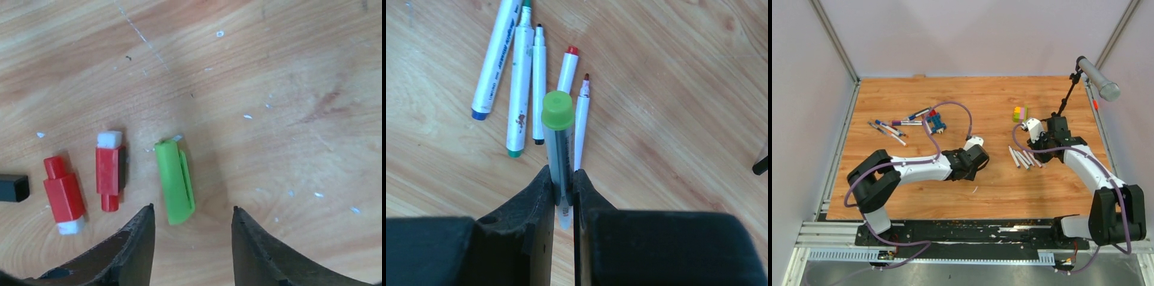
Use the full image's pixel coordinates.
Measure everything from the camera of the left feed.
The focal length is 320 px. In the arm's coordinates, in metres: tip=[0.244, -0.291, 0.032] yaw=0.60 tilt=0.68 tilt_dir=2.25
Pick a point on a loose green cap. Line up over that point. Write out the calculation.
Loose green cap: pixel (175, 181)
Spot straight below the gripper: (195, 206)
Gap right in the image ≈ -0.010 m
Gap up in the image ≈ 0.014 m
Image right, in the arm's axes = (cos(yaw), sin(yaw)) = (cos(0.60), sin(0.60)) = (0.825, 0.565)
Image up, in the arm's axes = (-sin(yaw), cos(yaw)) = (-0.565, 0.825)
Move = gap right · image right + gap up · image up = -0.010 · (0.825, 0.565) + 0.014 · (-0.565, 0.825) = (-0.016, 0.006) m
Target = tip + move = (0.244, -0.291) + (-0.016, 0.006) = (0.228, -0.285) m
Distance to move = √((-0.016)² + 0.006²) = 0.017 m
Lined up before the move (within 0.02 m)? 0.017 < 0.02, so yes
